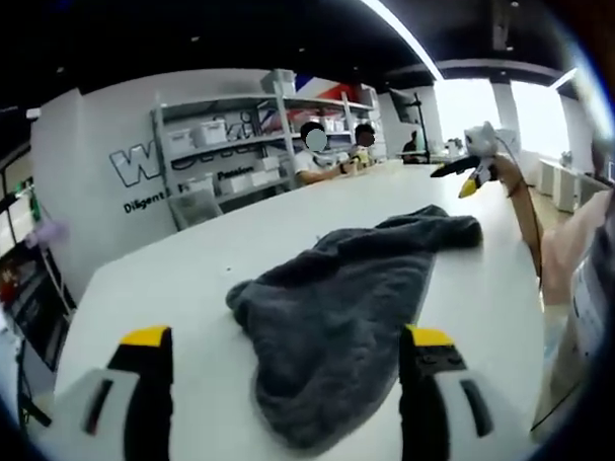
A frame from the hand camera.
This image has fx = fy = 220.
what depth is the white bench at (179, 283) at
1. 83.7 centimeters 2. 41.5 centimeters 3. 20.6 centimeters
2.
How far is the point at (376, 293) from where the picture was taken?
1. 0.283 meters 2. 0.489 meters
1.
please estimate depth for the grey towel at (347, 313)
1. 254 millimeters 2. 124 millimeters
1.
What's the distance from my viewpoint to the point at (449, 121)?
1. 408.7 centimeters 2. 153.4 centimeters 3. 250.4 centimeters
1.
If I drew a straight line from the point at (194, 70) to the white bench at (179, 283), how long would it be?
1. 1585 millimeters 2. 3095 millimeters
2.
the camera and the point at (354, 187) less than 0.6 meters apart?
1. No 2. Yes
1.
